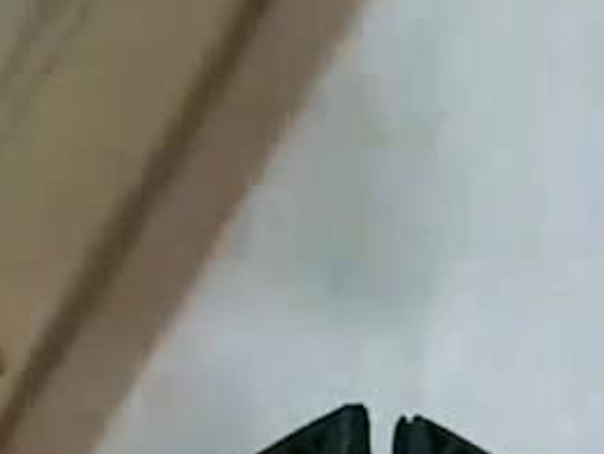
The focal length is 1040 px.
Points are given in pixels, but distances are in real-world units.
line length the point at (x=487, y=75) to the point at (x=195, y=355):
5.6 cm
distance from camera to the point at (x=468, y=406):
14.7 cm
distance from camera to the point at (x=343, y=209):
14.4 cm
